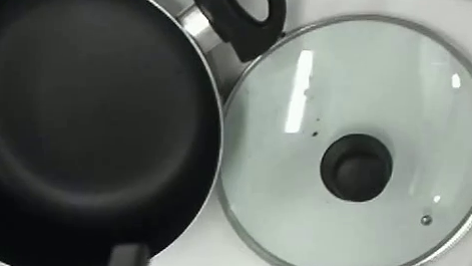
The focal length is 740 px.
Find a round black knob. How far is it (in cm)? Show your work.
Location: (355, 158)
Edge pixels: (321, 167), (392, 167)
Apparent size = 392 - 321 = 71 px
Real size ~ 6.1 cm
Distance = focal length * real size / apparent size = 740 * 6.1 / 71 = 63.6 cm
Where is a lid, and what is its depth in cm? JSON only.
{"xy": [360, 115], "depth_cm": 64.6}
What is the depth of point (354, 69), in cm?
63.2
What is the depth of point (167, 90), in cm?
66.0
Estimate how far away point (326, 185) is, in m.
0.645
